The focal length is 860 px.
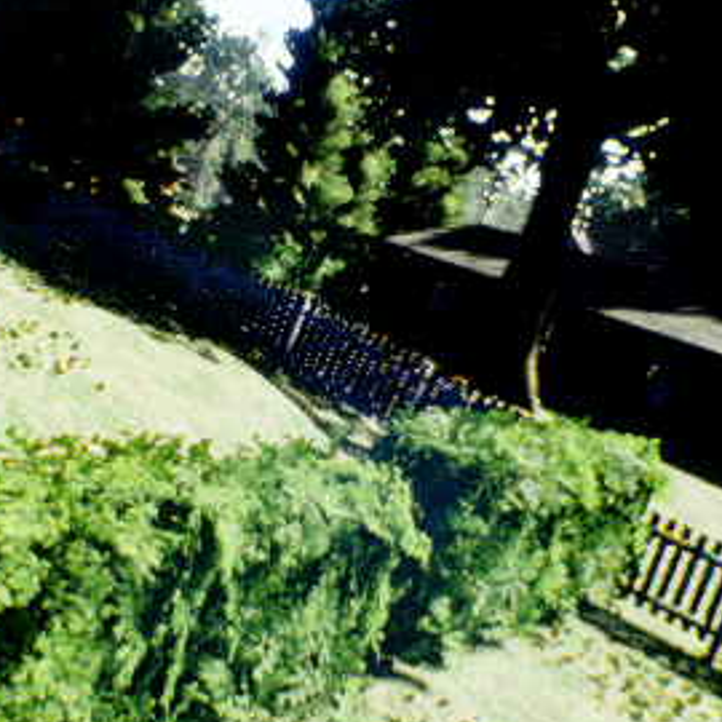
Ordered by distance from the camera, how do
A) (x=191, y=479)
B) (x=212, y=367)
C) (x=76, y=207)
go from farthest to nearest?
(x=76, y=207)
(x=212, y=367)
(x=191, y=479)

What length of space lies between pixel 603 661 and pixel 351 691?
146 inches

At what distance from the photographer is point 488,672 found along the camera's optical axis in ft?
27.2

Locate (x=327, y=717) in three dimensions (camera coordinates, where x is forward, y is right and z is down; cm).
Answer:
(653, -28, 268)

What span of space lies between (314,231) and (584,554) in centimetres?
3245

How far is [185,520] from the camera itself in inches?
197

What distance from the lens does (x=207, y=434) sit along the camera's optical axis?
9483 millimetres

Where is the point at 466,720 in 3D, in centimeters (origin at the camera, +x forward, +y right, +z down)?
(706, 82, 288)

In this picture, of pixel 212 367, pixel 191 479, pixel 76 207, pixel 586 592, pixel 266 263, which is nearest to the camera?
pixel 191 479

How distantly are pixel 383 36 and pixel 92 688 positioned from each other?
96.8 ft

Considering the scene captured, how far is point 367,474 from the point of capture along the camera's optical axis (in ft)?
22.1

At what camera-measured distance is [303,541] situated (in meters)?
5.53

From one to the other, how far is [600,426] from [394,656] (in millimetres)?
22918

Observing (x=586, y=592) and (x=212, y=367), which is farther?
(x=212, y=367)

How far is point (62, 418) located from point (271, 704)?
10.8 feet

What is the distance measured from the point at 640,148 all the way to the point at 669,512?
15897mm

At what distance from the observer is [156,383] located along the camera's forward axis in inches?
397

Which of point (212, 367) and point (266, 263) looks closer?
point (212, 367)

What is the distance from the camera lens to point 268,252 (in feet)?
126

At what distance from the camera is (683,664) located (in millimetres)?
10358

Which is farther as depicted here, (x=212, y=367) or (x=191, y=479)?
(x=212, y=367)

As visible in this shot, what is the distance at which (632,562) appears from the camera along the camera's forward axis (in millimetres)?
10936

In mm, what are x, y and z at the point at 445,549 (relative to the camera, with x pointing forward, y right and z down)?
(7436, 687, 1599)
